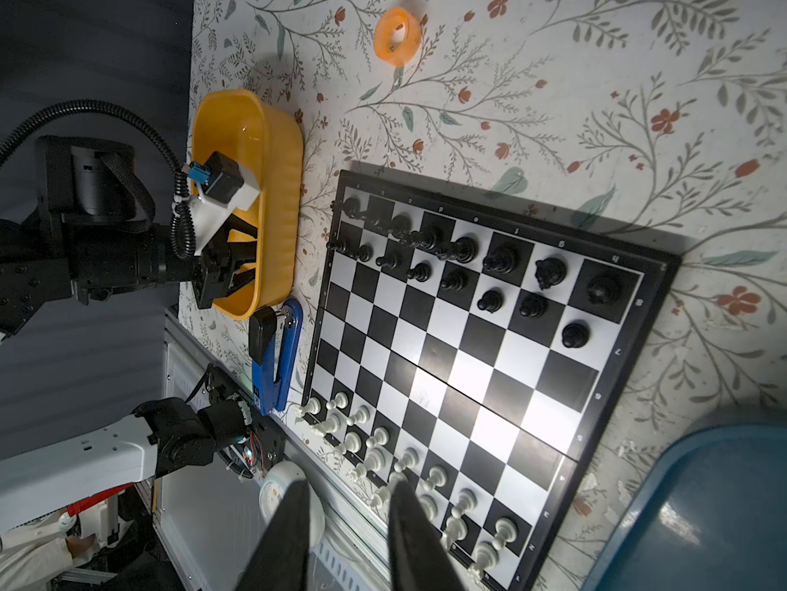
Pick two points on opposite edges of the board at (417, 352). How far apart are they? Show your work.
True size ≈ 27.4 cm
Opposite edges: (319, 308), (599, 435)
Size in pixels = √((599 - 319)² + (435 - 308)²) = 307 px
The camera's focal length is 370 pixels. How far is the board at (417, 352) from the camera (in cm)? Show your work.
Distance = focal length · true size / size in pixels = 370 · 27.4 / 307 = 33.0 cm
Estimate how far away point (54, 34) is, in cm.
51.5
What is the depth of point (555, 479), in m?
0.271
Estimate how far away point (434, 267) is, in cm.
32.1
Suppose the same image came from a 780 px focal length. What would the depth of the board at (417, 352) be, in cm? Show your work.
Distance = focal length · true size / size in pixels = 780 · 27.4 / 307 = 69.6 cm
